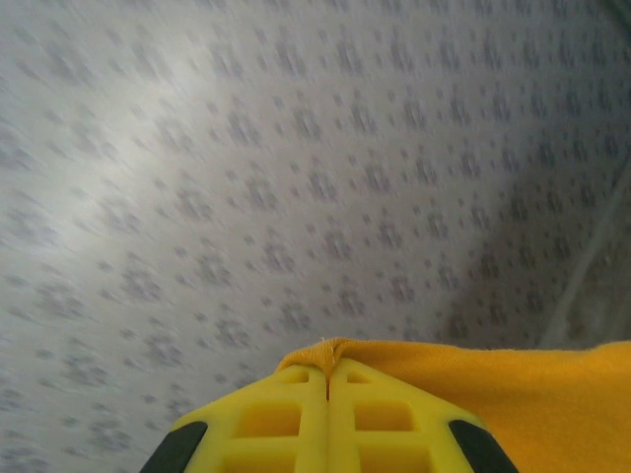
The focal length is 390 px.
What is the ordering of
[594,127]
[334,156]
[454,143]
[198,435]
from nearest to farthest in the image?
1. [198,435]
2. [334,156]
3. [454,143]
4. [594,127]

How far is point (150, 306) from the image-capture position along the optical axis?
18.55 inches

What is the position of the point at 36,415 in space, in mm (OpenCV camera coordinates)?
(-322, 203, 435)

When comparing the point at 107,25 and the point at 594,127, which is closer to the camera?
the point at 107,25

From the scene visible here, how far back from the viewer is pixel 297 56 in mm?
519

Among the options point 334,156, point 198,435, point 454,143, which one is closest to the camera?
point 198,435

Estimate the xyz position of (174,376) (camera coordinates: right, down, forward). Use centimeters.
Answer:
(-18.5, 17.7, 48.5)

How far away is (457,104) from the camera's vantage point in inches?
24.15

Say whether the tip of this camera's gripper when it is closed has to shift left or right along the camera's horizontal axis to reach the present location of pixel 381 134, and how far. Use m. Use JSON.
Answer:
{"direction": "right", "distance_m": 0.088}

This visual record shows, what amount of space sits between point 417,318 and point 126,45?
0.543 meters

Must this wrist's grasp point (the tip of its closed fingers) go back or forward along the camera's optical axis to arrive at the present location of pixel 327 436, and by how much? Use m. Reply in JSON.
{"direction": "back", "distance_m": 0.034}

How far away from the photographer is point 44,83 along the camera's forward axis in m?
0.422

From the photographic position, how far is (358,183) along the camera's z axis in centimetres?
56.0

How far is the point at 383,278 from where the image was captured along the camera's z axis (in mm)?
583

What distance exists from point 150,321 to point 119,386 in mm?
85

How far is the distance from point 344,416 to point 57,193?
18.88 inches

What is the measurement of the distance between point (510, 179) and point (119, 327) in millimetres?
635

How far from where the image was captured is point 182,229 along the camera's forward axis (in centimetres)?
48.0

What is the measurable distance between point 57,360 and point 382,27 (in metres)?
0.607

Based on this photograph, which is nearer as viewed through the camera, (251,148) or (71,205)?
(71,205)

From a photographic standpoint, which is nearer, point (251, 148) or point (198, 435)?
point (198, 435)

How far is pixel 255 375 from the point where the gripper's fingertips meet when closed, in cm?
46.6

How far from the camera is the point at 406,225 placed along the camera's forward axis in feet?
1.944

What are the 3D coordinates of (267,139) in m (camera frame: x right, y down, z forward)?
(-0.070, -0.129, 0.511)

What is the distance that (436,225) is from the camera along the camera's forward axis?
612mm

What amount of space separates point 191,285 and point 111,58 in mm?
283

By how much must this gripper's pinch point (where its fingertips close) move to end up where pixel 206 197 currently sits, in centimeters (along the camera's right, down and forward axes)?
(-14.5, -8.5, 39.5)
